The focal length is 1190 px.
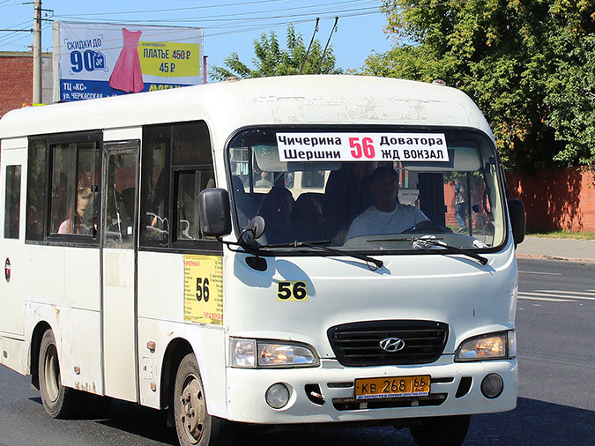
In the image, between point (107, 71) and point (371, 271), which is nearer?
point (371, 271)

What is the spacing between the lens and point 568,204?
148ft

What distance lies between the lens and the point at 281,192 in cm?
748

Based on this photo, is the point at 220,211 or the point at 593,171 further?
the point at 593,171

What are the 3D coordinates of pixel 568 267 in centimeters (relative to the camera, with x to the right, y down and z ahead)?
(697, 115, 3010)

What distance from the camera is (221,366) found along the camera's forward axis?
729cm

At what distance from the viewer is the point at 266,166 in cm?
750

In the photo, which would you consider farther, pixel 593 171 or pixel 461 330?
pixel 593 171

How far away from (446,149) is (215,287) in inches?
71.4

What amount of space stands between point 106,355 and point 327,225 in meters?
2.38

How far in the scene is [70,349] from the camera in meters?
9.52

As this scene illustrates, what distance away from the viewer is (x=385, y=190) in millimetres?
7681

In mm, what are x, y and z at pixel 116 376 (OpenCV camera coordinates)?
(-1325, 1130, 8818)

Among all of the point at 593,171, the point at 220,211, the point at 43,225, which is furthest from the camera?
the point at 593,171

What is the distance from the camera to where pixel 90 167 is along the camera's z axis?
9345 millimetres

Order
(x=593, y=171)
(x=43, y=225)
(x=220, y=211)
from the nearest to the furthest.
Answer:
(x=220, y=211) < (x=43, y=225) < (x=593, y=171)

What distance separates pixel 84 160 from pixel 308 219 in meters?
2.68

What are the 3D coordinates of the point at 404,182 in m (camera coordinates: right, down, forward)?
(0.70, -0.27, 7.72)

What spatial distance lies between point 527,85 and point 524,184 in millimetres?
5973

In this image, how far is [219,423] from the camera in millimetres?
7473

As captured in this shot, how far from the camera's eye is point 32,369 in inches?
408

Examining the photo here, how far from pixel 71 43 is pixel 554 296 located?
30706 mm

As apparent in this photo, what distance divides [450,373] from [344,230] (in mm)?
1117
